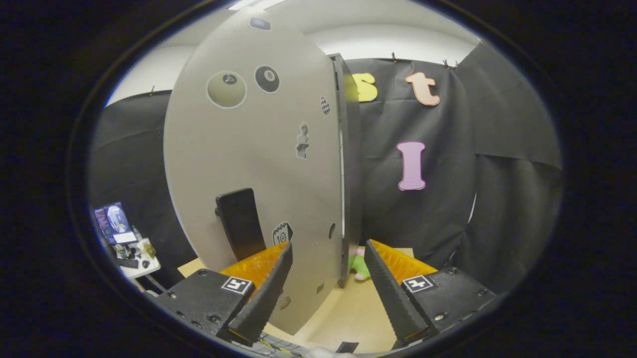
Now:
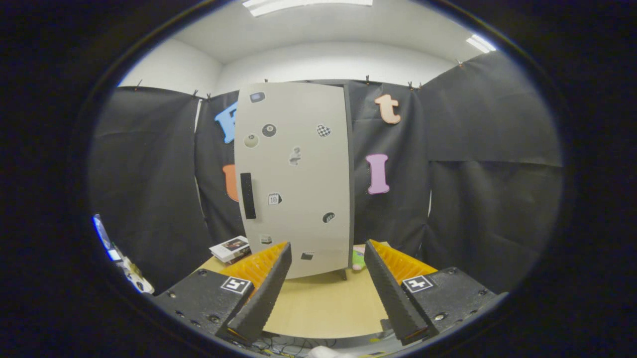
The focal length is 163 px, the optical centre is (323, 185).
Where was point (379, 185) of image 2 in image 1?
[412, 180]
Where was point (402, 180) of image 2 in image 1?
[443, 176]
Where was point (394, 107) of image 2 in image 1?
[430, 87]
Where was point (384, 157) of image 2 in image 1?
[420, 146]
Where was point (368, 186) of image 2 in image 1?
[399, 180]
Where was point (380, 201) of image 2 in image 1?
[413, 200]
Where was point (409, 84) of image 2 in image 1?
[444, 63]
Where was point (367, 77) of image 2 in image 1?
[393, 55]
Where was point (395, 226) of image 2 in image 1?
[427, 232]
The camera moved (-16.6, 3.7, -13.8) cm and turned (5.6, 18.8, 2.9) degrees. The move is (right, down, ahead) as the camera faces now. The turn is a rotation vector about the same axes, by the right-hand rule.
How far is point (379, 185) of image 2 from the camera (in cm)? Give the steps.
Match in image 1: (412, 180)
Lens distortion: too large to triangulate
Depth by eye ≈ 107.2 cm
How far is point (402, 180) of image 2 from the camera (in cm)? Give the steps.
Match in image 1: (443, 176)
Lens distortion: too large to triangulate
Depth by eye ≈ 107.0 cm
